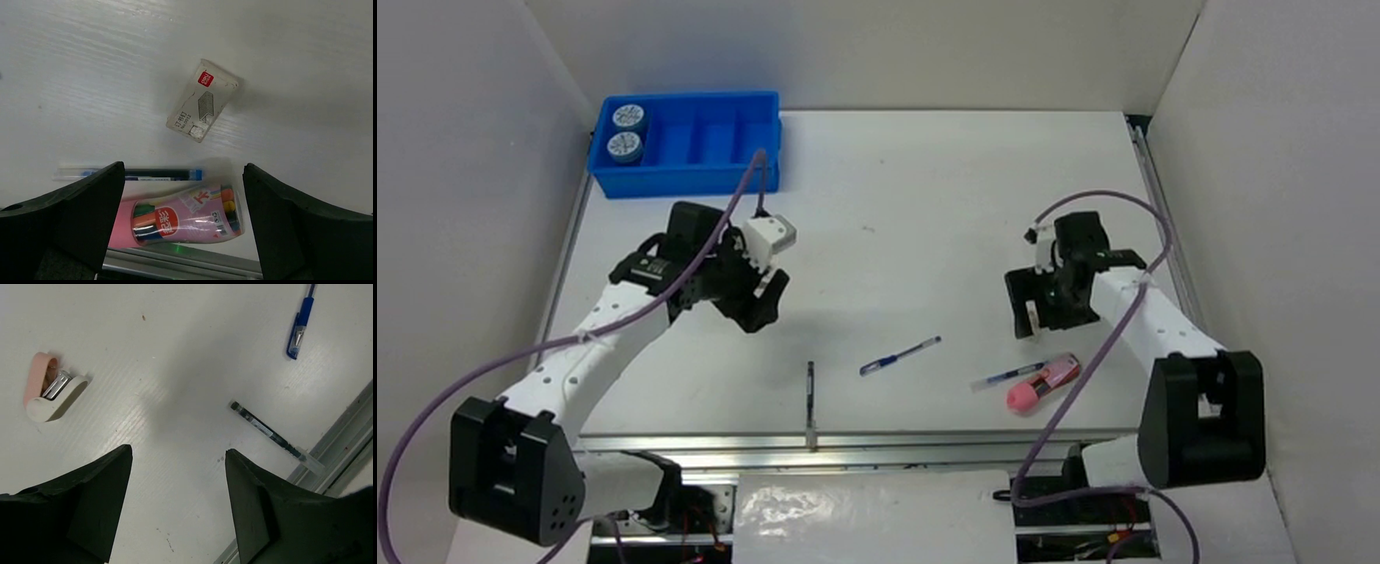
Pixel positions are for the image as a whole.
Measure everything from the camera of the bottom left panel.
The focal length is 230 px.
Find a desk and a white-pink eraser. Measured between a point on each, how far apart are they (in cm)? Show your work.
Desk: pixel (175, 342), depth ≈ 25.0 cm
White-pink eraser: pixel (54, 395), depth ≈ 23.0 cm
Difference across the image ≈ 13.6 cm
Depth difference = 25.0 - 23.0 = 2.0 cm
Total distance = sqrt(difference across the image^2 + depth difference^2) = sqrt(13.6^2 + 2.0^2) = 13.7 cm
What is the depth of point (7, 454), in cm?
25.9
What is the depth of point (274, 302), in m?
0.249
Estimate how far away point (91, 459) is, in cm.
26.6
